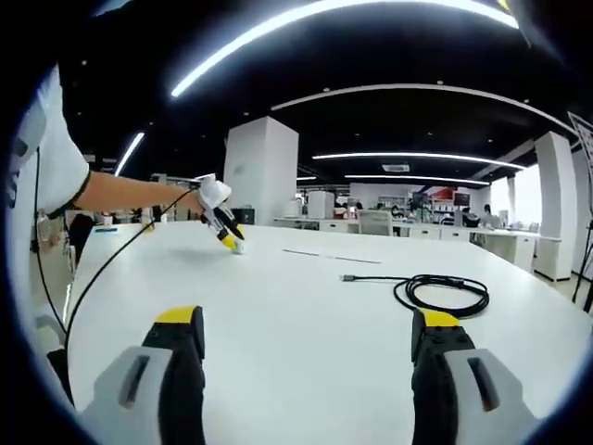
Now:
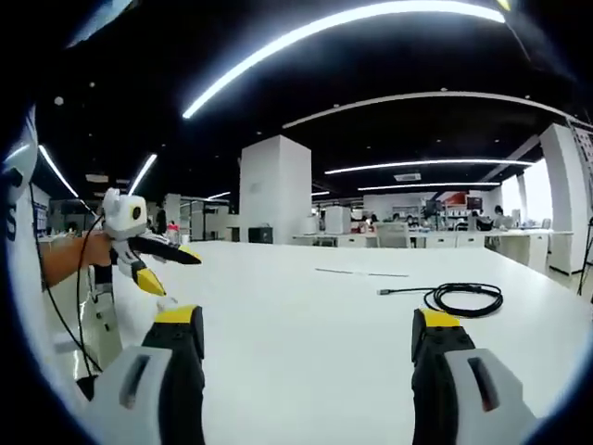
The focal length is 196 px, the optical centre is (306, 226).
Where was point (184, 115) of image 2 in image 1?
[173, 93]
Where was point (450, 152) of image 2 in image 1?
[441, 146]
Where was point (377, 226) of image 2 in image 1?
[360, 214]
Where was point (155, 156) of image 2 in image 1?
[142, 134]
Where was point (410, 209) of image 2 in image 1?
[396, 200]
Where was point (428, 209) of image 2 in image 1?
[415, 202]
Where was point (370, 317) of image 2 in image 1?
[322, 306]
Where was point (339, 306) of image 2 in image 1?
[291, 290]
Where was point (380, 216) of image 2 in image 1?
[365, 204]
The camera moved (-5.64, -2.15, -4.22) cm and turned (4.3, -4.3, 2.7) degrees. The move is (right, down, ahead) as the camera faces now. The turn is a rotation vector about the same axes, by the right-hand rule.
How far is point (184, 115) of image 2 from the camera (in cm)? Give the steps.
Same point in image 1: (173, 93)
Lens distortion: too large to triangulate
Depth by eye ~ 219.3 cm
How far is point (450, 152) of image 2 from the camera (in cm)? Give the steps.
Same point in image 1: (441, 146)
Lens distortion: too large to triangulate
Depth by eye ~ 364.8 cm
